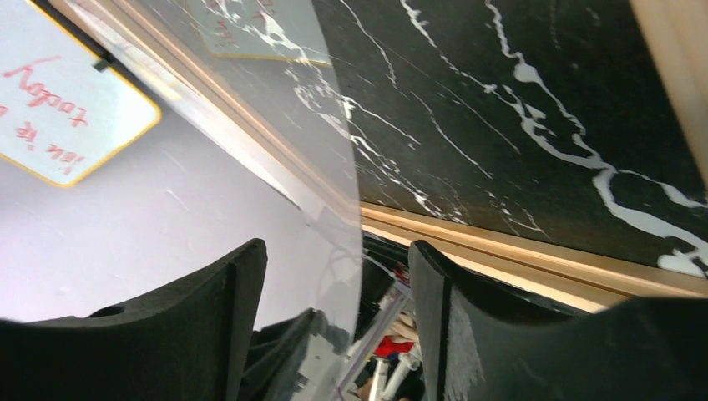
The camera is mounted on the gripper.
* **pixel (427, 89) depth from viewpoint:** 13.8 cm
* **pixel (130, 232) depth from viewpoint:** 74.2 cm
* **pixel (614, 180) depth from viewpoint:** 11.6 cm
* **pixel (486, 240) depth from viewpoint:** 21.6 cm
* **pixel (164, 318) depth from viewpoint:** 6.9 cm
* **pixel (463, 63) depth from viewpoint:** 11.5 cm
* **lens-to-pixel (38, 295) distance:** 69.0 cm
